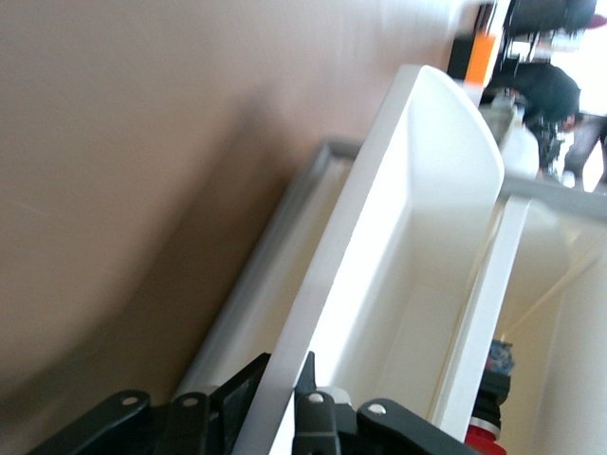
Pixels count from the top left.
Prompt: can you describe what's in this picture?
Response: a tilted close-up of a black gripper reaching toward white open bins beside a plain brownish surface, with some blurry clutter in the background.

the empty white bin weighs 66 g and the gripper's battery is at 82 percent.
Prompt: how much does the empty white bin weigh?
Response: 66 g

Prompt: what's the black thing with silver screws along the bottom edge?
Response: the robot's gripper

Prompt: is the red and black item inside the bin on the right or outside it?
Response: inside

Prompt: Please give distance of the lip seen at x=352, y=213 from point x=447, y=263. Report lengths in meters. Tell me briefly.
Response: Roughly 0.179 m in a straight line.

